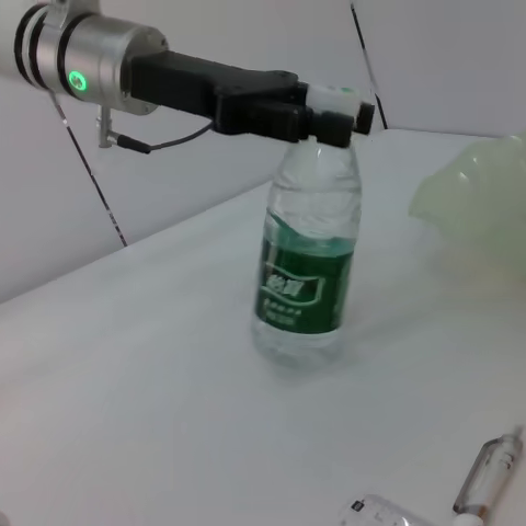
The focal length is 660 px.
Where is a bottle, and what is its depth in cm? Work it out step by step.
Location: (312, 221)
Opposite edges: (263, 246), (351, 260)
Apparent span = sqrt((351 - 263)**2 + (260 - 246)**2) = 89 px
Actual span ~ 5.5 cm
Distance = focal length * actual span / apparent span = 660 * 5.5 / 89 = 40.8 cm
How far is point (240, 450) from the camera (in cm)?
39.2
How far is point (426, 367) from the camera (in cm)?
40.8
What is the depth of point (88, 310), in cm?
68.5
